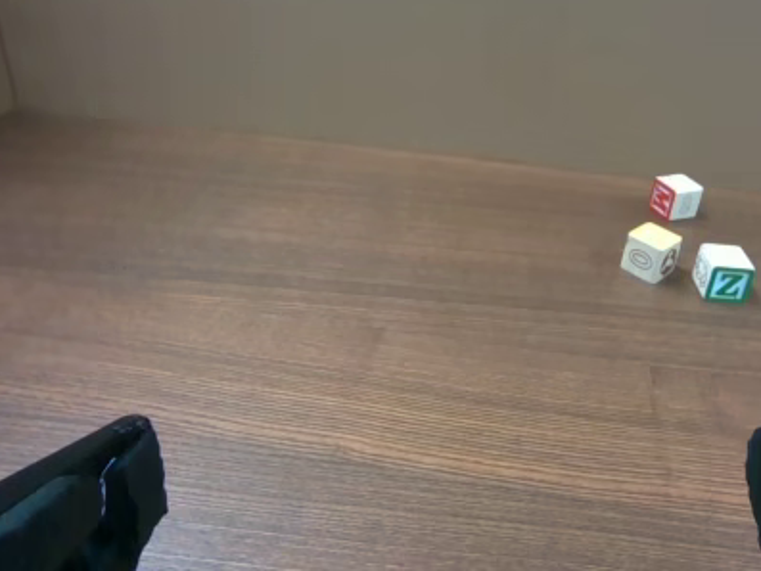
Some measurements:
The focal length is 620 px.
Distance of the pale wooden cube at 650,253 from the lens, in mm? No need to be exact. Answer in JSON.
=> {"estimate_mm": 451}
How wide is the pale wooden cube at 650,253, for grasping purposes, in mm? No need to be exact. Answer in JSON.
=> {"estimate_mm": 37}
